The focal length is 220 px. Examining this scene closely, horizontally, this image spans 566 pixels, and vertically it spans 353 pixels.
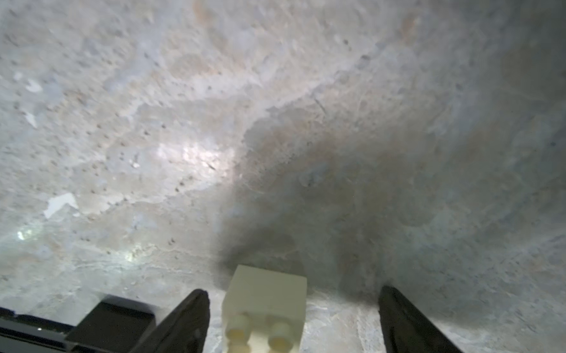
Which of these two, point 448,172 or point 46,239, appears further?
point 46,239

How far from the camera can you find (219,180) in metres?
0.088

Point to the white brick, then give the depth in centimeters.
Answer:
[265,316], 8.0 centimeters

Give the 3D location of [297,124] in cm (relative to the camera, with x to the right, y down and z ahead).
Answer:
(0.5, -1.7, 7.6)

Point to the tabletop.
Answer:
(276, 120)

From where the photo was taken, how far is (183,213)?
9.6 centimetres

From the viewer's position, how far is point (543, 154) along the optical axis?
0.072 metres

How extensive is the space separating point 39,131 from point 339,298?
144mm

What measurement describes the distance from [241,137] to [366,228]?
61 millimetres

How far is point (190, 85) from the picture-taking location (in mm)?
75

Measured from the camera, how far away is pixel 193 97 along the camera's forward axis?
0.076 meters

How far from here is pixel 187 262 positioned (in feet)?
0.350

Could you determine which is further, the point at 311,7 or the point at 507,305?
the point at 507,305

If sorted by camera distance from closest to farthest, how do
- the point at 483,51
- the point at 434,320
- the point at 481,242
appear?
the point at 483,51, the point at 481,242, the point at 434,320

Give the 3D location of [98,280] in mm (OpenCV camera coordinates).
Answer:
(-97, 52, 118)

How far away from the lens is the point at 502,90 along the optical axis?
6.6 cm

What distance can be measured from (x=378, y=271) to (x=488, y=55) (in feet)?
0.279

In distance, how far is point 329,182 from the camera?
0.084 metres

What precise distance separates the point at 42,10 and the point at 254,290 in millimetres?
114
